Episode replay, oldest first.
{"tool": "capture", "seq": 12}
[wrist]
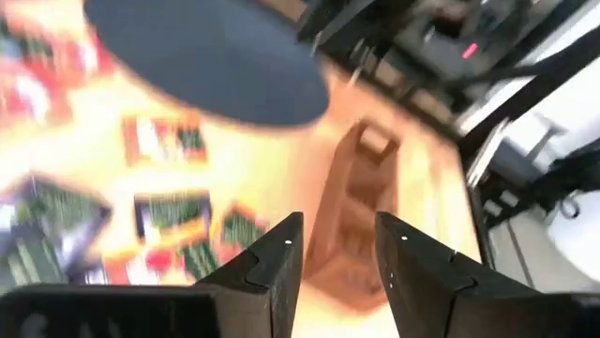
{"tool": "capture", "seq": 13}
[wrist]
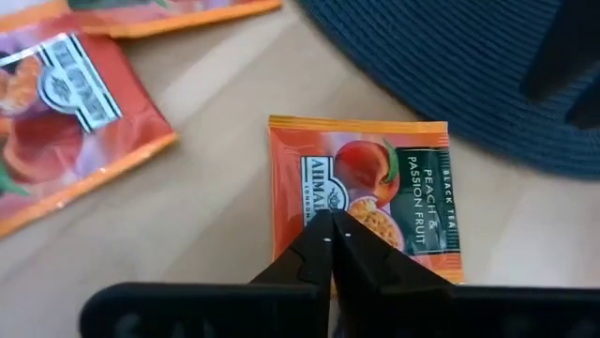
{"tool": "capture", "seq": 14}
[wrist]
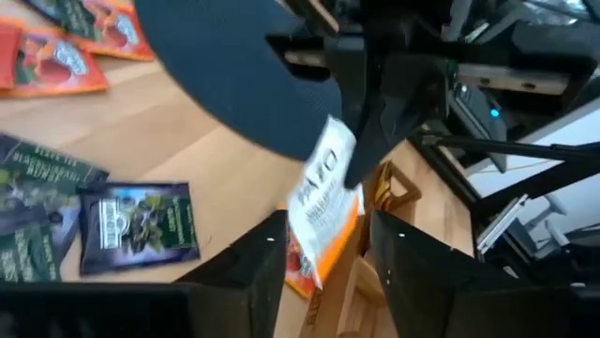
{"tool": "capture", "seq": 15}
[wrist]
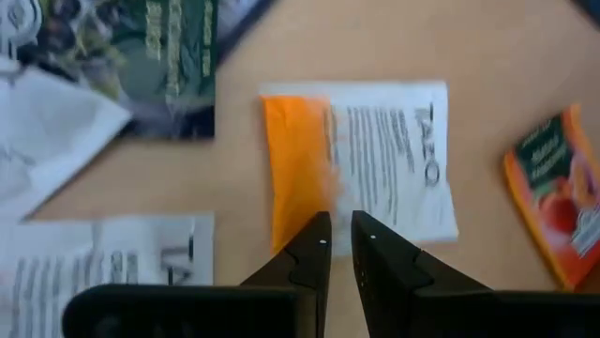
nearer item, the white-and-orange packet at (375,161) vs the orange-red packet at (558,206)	The white-and-orange packet.
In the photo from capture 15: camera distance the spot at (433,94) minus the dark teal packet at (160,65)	41 mm.
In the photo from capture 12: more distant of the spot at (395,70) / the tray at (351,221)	The spot at (395,70).
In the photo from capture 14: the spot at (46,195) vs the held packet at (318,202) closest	The held packet at (318,202).
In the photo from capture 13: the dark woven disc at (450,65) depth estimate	124 mm.
